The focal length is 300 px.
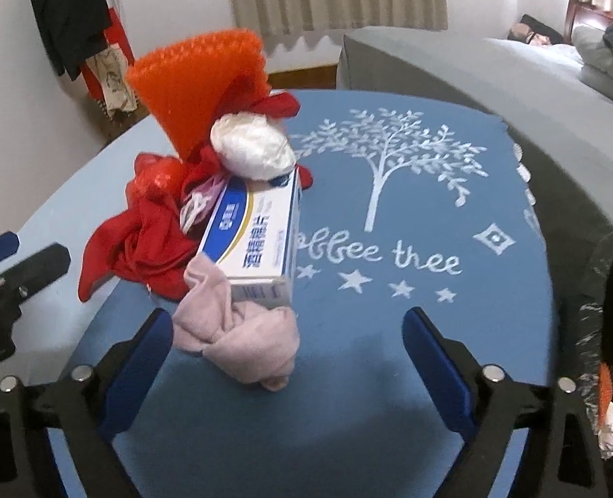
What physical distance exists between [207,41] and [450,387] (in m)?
0.21

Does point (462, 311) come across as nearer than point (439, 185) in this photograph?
Yes

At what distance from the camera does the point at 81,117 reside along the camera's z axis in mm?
1139

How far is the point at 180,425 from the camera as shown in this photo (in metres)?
0.12

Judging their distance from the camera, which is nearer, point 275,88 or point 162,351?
point 162,351

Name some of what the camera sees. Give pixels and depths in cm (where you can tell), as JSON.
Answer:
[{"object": "pink cloth", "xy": [239, 336], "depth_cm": 12.4}, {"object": "white plastic wad", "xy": [254, 147], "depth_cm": 17.2}, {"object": "orange foam mesh", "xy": [200, 83]}, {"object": "white-blue box", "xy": [254, 244], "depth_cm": 16.4}, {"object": "blue table", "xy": [360, 407], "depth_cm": 12.7}]

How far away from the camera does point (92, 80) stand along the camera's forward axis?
0.92m

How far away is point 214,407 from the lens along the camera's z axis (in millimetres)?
132

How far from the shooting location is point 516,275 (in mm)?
163

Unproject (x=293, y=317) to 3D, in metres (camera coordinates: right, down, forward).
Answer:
(-0.006, 0.033, 0.141)

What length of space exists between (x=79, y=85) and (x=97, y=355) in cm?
168.2

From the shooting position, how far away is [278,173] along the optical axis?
0.617 feet

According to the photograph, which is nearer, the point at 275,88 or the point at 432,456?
the point at 432,456

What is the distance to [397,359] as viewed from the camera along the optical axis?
0.14 metres

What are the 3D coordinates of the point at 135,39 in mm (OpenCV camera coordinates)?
(-1161, -1431, 1412)

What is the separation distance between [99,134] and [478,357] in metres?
1.89

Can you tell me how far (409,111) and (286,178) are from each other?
9.18 inches

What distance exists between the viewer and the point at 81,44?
27.33 inches
